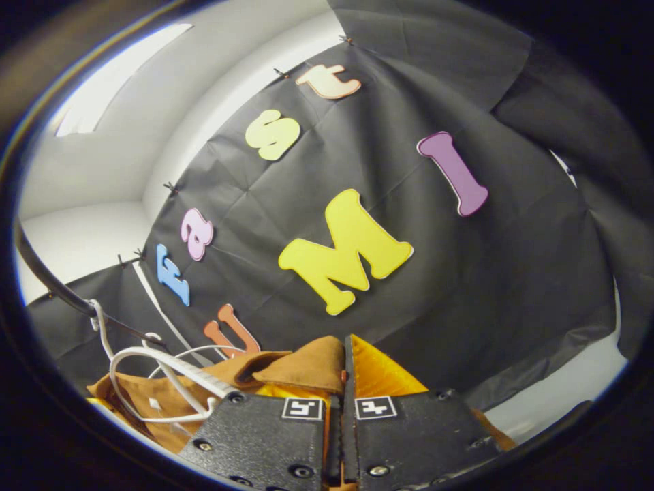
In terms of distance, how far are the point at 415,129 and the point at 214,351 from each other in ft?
4.42

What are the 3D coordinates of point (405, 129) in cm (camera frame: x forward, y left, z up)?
(56.7, -24.1, 41.8)

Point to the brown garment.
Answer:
(304,369)

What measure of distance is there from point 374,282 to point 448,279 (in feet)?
0.76

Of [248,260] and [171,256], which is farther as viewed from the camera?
[171,256]

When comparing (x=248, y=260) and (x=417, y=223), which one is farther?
(x=248, y=260)

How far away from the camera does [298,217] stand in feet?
2.31

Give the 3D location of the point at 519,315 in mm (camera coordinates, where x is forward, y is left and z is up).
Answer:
(514, -685, -281)

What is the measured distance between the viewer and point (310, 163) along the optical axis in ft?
2.28

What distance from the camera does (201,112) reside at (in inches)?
46.93

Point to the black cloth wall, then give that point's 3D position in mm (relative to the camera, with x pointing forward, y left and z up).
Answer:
[502, 273], at (528, -558, -97)

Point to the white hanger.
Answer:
(167, 378)

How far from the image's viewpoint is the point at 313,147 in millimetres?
693

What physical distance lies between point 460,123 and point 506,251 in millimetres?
493

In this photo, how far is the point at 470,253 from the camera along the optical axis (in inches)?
21.79

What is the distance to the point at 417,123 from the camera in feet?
1.82

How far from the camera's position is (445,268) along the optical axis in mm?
575

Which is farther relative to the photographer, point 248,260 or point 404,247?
point 248,260

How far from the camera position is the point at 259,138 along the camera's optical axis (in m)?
0.76

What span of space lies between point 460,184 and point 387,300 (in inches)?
17.94

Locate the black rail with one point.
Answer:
(59, 286)
